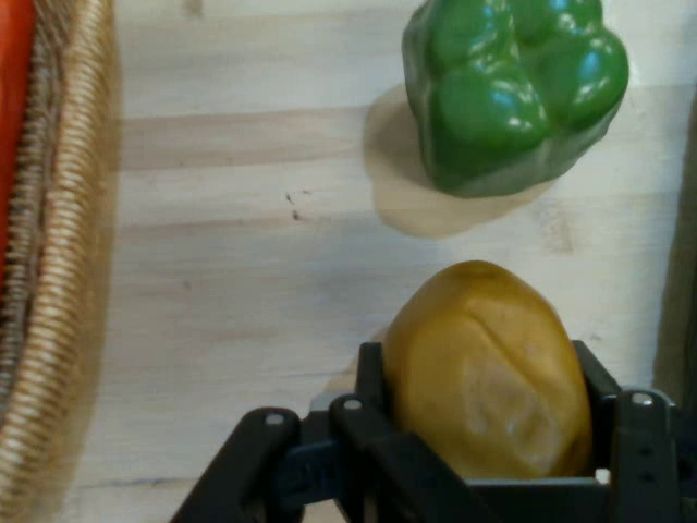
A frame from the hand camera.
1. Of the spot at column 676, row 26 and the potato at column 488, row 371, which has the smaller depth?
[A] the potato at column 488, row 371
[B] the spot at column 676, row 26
A
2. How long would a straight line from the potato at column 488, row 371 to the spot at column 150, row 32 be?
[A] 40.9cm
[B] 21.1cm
B
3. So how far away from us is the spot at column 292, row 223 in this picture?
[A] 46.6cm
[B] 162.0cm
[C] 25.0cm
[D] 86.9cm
C
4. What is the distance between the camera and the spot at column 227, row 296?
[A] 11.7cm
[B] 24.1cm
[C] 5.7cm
B
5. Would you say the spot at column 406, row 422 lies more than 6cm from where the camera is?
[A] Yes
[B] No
A
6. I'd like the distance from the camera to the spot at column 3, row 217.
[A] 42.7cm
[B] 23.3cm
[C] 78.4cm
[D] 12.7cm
B
